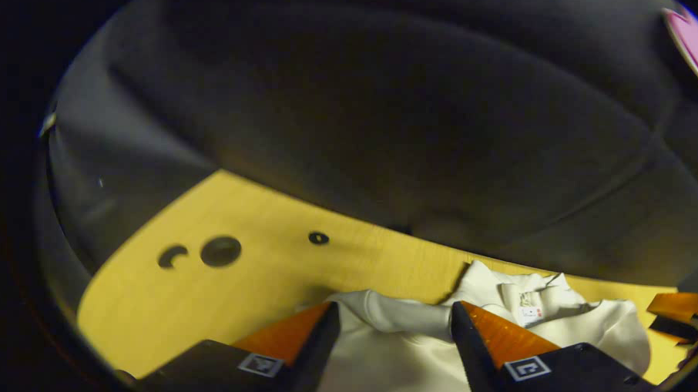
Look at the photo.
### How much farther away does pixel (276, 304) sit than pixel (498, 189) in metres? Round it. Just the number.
0.03

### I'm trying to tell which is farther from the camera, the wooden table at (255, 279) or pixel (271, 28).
wooden table at (255, 279)

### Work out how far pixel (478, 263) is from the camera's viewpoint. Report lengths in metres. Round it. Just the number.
0.27

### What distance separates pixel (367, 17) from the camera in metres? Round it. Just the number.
0.11

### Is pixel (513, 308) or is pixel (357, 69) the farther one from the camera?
pixel (513, 308)

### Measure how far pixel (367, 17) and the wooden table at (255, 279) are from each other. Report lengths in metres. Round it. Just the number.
0.27

